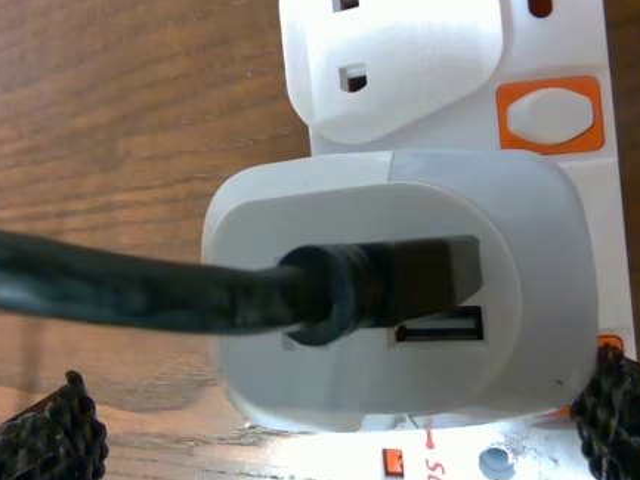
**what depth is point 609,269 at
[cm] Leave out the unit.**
9.8

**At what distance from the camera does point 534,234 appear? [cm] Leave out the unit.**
6.9

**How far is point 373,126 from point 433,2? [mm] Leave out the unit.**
28

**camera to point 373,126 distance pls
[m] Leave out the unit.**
0.105

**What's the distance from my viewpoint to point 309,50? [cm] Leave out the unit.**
10.8

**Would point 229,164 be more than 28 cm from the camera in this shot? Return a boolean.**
false

